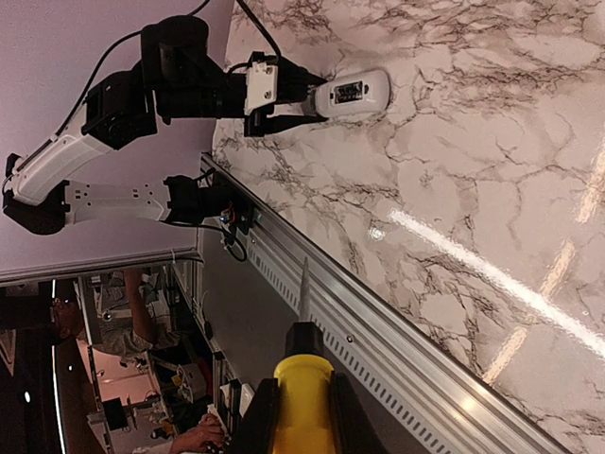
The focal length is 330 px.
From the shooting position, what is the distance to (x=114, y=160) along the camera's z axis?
2.275 ft

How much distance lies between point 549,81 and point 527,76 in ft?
0.07

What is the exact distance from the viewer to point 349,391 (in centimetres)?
8.0

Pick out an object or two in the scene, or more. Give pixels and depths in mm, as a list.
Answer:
- yellow-handled screwdriver (301, 397): 80 mm

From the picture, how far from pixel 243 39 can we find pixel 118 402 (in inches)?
142.45

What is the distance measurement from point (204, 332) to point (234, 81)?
847 millimetres

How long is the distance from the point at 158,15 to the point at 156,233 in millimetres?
560

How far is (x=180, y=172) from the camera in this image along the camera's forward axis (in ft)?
2.66

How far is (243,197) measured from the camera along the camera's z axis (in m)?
0.62

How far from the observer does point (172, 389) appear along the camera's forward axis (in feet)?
9.32

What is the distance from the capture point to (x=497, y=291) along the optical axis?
244 millimetres

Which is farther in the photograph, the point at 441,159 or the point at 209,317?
the point at 209,317

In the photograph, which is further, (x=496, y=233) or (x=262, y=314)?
(x=262, y=314)

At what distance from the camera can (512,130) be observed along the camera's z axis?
0.719 feet

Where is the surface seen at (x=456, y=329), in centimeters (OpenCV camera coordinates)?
(15.8, 10.3, 28.2)

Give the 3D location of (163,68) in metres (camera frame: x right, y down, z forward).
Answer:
(-0.133, -0.157, 0.285)

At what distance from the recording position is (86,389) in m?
3.57

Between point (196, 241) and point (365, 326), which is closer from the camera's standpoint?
point (365, 326)
